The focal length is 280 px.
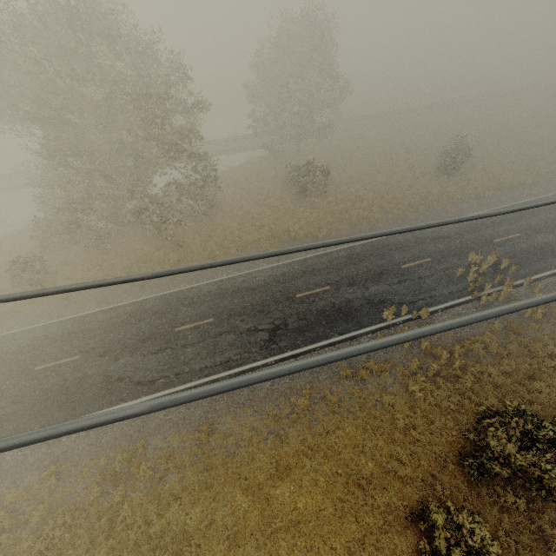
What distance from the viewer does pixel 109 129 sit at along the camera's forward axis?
58.4ft

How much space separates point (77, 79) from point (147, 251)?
11554 mm

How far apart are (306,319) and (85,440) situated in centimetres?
1174

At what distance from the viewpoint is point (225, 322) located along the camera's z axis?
53.0 ft

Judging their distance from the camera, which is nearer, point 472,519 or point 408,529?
point 472,519

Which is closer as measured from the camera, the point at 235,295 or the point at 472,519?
the point at 472,519

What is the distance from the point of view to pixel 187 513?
10219mm

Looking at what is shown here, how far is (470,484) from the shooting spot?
33.4ft

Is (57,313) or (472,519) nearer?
(472,519)

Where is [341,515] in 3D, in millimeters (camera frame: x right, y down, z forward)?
(2259, 8407, 9836)

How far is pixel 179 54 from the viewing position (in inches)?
697

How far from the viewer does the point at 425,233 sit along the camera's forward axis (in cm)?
2114

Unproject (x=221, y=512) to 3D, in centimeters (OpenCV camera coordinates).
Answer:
(-205, 859, 1016)

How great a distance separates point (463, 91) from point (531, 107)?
17856 mm

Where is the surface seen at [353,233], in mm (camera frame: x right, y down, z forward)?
(6027, -3588, 22297)

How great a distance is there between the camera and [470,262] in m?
18.2

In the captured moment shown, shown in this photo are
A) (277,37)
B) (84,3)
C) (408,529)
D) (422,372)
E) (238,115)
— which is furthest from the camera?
(238,115)

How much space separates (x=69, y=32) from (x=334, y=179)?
2295cm

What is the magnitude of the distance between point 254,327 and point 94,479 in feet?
30.1

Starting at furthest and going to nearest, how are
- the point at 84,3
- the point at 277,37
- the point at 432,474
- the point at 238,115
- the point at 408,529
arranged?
1. the point at 238,115
2. the point at 277,37
3. the point at 84,3
4. the point at 432,474
5. the point at 408,529

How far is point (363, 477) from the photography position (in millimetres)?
10602

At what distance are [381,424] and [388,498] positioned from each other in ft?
8.17

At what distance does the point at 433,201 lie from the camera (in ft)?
79.6
